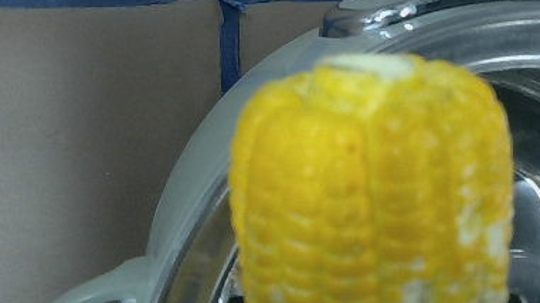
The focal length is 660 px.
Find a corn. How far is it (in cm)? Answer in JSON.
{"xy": [372, 167], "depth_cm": 12.1}
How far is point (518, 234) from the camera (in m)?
0.297
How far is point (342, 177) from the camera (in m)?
0.121
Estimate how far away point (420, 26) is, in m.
0.185
